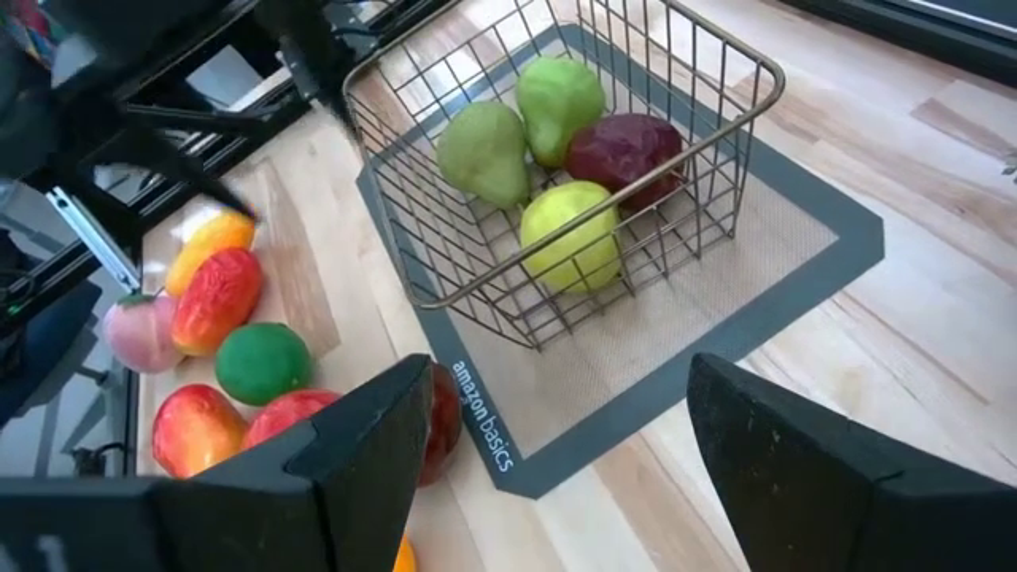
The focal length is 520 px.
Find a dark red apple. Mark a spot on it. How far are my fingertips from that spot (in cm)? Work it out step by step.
Where the fingertips would meet: pixel (569, 382), depth ≈ 10.9 cm
Dark red apple: pixel (447, 413), depth ≈ 31.6 cm
Forward = object depth - fingertip depth = 31.6 - 10.9 = 20.7 cm
Right of the fingertips ≈ -5.4 cm
Down from the fingertips ≈ 5.5 cm
Distance = √(forward² + right² + down²) = √(20.7² + (-5.4)² + 5.5²) = 22.1 cm
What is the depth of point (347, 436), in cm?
6.9
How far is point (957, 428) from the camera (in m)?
0.25
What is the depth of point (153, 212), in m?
0.71
